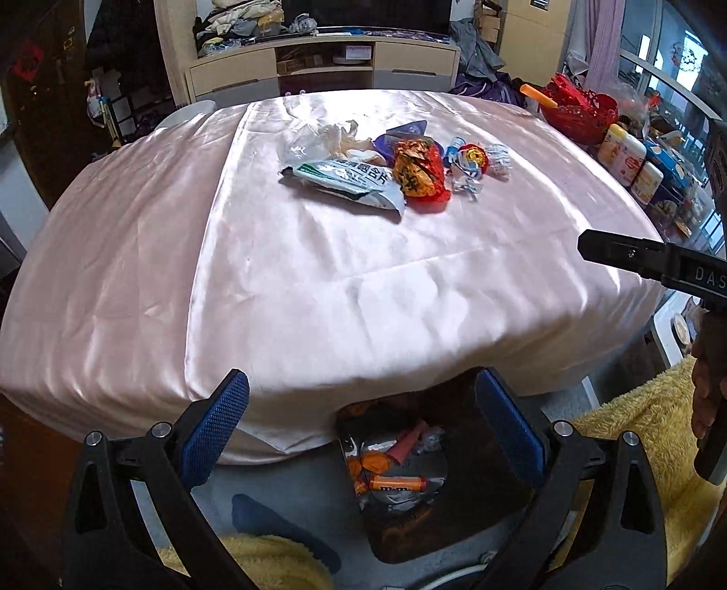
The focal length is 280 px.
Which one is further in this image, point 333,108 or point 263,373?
point 333,108

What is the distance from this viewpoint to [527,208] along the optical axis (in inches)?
9.65

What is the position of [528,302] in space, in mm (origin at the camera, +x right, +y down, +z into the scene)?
(120, 7, 179)

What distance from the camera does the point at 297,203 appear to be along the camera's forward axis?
229 millimetres

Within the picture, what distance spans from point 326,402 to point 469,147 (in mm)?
276

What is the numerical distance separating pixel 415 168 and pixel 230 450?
0.349 m

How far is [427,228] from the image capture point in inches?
8.53

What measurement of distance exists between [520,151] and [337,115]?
10.97 inches

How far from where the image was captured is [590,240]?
0.399 feet

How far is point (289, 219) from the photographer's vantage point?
0.215 metres

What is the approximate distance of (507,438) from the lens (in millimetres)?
75

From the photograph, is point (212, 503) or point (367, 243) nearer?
point (367, 243)

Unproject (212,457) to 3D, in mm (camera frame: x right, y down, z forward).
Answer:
(-50, 55, 71)

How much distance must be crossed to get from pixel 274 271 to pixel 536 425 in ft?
0.571

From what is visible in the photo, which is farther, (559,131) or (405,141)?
(559,131)

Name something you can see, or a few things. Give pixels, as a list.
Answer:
- bin (477,513)

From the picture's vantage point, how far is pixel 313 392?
155 millimetres

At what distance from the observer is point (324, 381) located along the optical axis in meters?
0.151
